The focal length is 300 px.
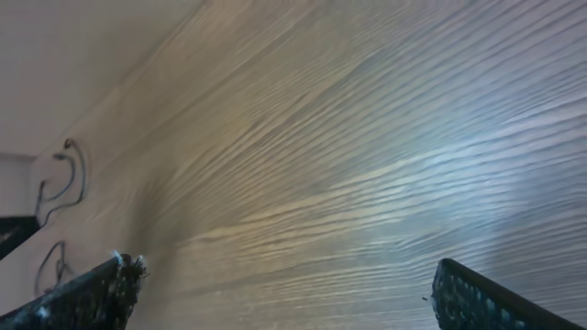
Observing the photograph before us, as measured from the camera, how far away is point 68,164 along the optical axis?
0.731 m

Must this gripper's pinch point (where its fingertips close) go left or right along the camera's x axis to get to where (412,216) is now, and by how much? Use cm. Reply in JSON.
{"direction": "right", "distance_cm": 11.6}

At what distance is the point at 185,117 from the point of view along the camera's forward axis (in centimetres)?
49.4

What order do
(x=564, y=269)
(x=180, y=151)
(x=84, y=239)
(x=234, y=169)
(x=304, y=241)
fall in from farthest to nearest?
1. (x=84, y=239)
2. (x=180, y=151)
3. (x=234, y=169)
4. (x=304, y=241)
5. (x=564, y=269)

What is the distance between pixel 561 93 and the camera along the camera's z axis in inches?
9.22

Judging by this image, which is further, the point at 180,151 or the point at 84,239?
the point at 84,239

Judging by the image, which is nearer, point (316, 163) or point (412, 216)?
point (412, 216)

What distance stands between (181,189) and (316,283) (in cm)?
27.0

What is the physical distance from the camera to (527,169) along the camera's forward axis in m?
0.239

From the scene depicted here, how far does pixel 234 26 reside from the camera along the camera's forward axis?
457 millimetres

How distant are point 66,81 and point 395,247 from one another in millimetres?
692

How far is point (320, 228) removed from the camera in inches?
13.17

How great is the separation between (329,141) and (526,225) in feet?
0.636

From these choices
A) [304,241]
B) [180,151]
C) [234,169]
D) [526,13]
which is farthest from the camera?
[180,151]

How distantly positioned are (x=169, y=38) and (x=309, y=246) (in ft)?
1.524

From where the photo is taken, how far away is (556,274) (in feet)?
0.729

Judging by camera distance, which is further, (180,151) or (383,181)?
(180,151)

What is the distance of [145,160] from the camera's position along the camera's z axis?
0.545 metres

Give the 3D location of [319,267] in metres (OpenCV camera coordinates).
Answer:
(0.032, 0.114, 0.329)

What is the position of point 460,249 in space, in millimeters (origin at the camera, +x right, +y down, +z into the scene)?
(149, 75, 258)

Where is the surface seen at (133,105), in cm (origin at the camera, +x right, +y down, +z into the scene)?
(-31.5, -11.6, 59.2)

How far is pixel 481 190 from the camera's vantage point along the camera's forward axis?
10.04 inches

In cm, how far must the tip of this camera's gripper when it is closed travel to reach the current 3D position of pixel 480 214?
22.7

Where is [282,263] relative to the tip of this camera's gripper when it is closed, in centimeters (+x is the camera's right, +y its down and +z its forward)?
(-0.9, 8.4, 26.1)

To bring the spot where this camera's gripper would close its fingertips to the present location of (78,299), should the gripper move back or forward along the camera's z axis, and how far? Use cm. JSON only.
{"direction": "back", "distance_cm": 2.7}

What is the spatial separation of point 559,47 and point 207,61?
17.06 inches

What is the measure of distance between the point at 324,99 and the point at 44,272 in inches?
32.41
